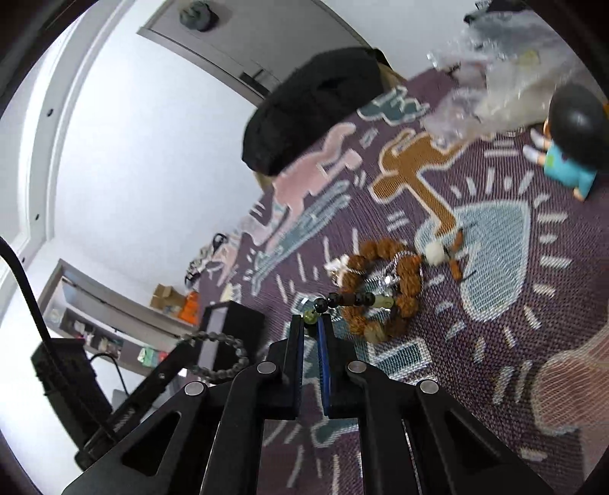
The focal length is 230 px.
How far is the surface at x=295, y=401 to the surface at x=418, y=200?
Approximately 22.1 centimetres.
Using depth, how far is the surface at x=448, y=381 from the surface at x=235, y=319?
Approximately 25.3 centimetres.
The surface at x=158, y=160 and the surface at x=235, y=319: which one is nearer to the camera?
The surface at x=235, y=319.
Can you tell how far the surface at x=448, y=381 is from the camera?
Approximately 12.4 centimetres.
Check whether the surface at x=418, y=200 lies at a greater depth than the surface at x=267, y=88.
No.
